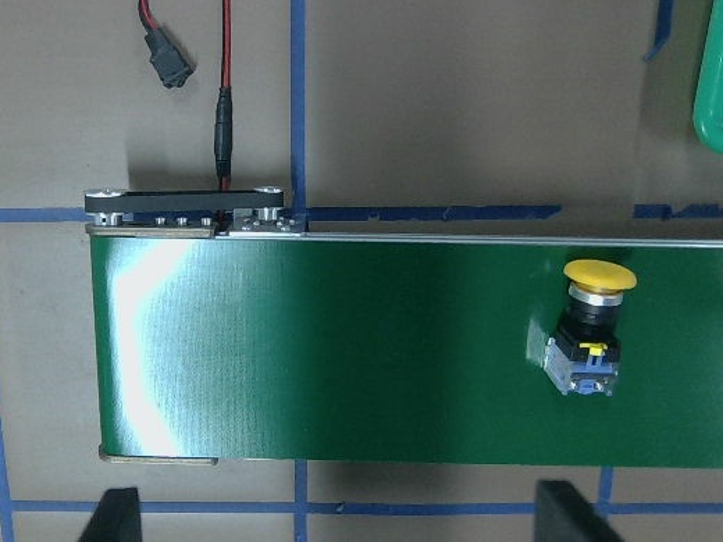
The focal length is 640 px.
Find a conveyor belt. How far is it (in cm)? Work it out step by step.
Location: (390, 375)
Endpoints: (404, 461), (408, 244)
Span in pixels = √((408 - 404)² + (461 - 244)²) = 217 px
Actual span ≈ 14.5 cm
Depth = focal length · actual span / span in pixels = 640 · 14.5 / 217 = 42.8 cm
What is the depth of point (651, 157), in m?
0.449
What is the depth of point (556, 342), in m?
0.396
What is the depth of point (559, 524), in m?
0.131
